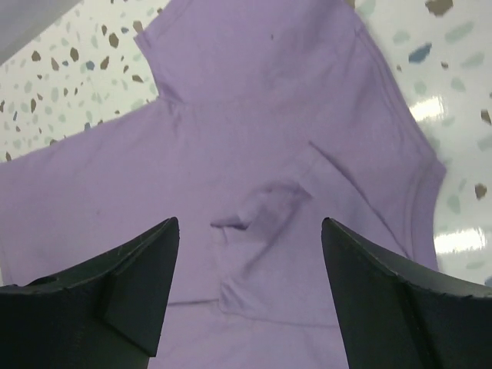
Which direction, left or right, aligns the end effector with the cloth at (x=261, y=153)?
Right
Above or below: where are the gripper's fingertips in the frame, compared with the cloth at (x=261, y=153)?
Below
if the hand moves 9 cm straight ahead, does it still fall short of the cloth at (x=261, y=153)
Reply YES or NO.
YES
